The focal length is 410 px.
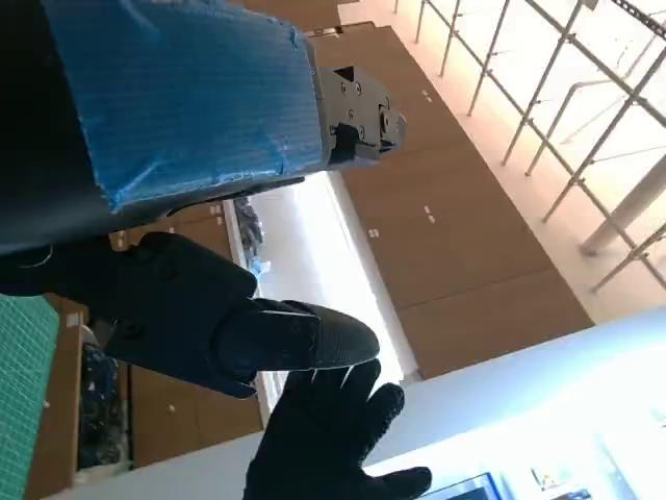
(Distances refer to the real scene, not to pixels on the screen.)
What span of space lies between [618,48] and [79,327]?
3.229 meters

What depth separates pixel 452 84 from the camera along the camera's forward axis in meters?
3.375

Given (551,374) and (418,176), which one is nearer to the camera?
(551,374)

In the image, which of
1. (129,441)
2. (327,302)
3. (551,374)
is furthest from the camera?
(327,302)

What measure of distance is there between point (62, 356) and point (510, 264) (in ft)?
6.770

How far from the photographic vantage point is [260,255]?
249.2cm

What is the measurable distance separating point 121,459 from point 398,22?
13.236 feet

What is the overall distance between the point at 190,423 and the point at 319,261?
1.124 m

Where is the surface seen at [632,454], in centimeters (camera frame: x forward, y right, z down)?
(120.1, 89.2, 59.9)

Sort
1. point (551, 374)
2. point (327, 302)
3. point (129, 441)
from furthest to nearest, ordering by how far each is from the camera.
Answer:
point (327, 302)
point (129, 441)
point (551, 374)

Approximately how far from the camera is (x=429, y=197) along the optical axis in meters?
2.413

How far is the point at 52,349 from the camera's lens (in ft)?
1.683

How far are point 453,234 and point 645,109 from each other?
53.76 inches

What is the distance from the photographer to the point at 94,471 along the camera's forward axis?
4.488 ft

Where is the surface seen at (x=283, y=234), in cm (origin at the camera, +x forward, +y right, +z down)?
(255.4, -30.0, -11.1)

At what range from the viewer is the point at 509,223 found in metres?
2.296

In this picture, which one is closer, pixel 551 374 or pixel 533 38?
pixel 551 374

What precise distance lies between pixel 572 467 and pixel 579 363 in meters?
0.376

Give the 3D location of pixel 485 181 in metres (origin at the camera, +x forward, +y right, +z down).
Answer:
(2.455, 0.927, -0.428)

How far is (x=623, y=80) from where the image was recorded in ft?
7.948

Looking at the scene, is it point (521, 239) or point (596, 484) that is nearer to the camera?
point (596, 484)

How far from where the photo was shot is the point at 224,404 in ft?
5.865

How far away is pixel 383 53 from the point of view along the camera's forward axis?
123.08 inches
